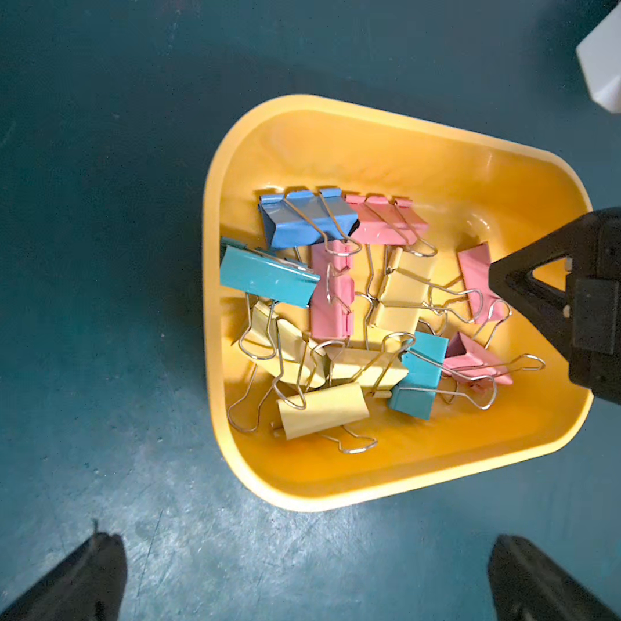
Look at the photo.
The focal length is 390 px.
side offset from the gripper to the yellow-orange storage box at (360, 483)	Right by 0.023 m
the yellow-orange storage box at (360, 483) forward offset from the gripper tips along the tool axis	0.065 m
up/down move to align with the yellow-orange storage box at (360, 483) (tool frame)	Down by 0.044 m
